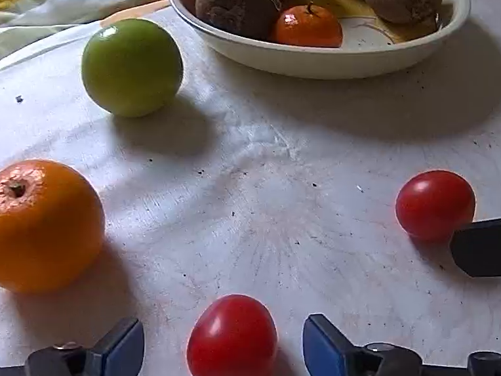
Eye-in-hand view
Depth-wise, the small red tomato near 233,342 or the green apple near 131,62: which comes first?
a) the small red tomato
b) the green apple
a) the small red tomato
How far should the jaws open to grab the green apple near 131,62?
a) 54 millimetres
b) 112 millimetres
a) 54 millimetres
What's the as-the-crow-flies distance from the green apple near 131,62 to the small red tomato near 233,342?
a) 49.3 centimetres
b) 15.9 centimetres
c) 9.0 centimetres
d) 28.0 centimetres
b) 15.9 centimetres
